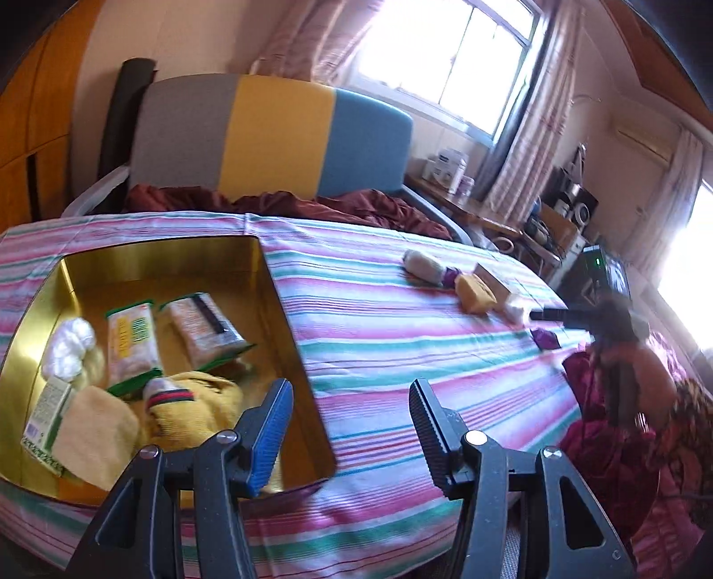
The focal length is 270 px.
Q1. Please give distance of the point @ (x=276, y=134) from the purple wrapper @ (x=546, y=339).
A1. Approximately 98.9 centimeters

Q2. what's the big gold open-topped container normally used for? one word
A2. Storage

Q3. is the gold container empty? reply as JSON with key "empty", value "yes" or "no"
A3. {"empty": "no"}

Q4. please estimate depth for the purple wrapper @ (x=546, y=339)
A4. Approximately 38.5 centimeters

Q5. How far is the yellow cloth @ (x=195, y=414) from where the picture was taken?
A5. Approximately 12.7 centimeters

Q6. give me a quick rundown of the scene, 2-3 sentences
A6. Two black grippers, one with a blue fingertip showing, reach over a striped sheet in a bright room with windows and curtains. On the left is a shiny gold container with packets, a small carton and cloth items in it, and a few more small items lie on the far right of the sheet. A person at the right edge is holding a dark handheld device.

